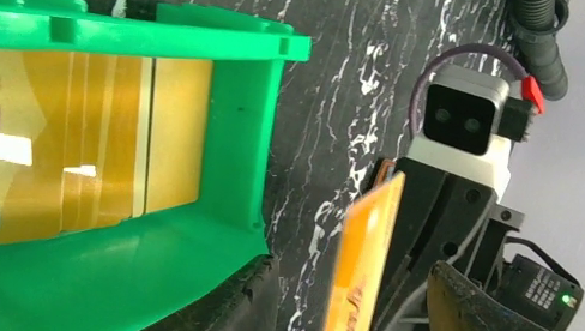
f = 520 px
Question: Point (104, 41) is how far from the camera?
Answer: Looking through the camera, point (104, 41) is about 15.6 centimetres away.

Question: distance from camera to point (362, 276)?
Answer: Seen from the camera, point (362, 276) lies at a depth of 16.7 centimetres.

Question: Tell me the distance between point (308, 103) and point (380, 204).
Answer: The actual distance between point (308, 103) and point (380, 204) is close to 21.9 centimetres.

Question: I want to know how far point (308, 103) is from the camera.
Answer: In this image, the depth of point (308, 103) is roughly 37.1 centimetres.

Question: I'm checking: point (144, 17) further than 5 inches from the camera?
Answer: Yes.

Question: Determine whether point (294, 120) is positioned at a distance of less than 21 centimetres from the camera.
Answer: No.

